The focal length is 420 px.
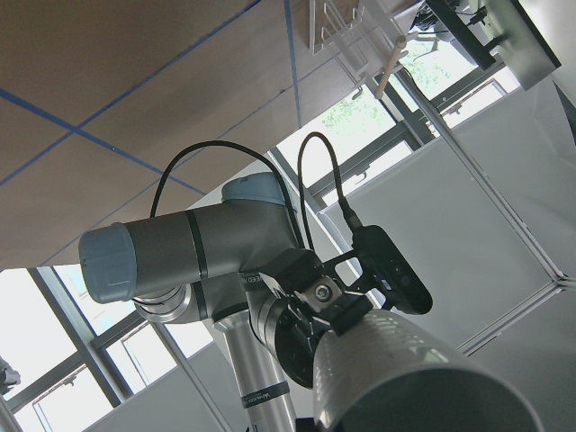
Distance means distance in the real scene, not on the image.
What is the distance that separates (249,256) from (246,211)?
51 millimetres

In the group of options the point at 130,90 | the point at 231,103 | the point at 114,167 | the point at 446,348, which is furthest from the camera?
the point at 231,103

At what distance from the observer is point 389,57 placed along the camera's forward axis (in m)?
0.796

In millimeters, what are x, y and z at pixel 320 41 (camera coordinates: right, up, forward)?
(70, 385, 912)

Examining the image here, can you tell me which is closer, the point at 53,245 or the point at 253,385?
the point at 253,385

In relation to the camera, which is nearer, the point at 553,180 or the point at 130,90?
the point at 130,90

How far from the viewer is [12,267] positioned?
3.118 feet

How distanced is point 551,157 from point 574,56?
61.5 cm

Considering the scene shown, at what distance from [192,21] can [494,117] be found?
2.535 m

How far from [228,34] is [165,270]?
429 millimetres

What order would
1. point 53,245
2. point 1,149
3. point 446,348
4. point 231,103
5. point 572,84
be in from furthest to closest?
point 572,84 → point 53,245 → point 231,103 → point 1,149 → point 446,348

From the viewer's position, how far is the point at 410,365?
0.478 ft

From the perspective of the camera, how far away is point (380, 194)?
2540 millimetres

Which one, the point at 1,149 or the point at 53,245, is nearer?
the point at 1,149

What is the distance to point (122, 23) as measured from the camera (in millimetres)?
512

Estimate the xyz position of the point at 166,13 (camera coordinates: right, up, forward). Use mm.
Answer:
(-160, 267, 545)

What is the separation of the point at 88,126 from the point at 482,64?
3.369 ft

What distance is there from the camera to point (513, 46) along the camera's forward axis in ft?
3.489

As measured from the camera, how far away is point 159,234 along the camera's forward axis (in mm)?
427

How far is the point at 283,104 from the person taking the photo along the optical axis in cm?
111.9

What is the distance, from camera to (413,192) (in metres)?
2.534

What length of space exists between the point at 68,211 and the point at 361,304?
2.736 feet

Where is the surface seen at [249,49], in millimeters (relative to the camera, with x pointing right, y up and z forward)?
(-70, 306, 755)
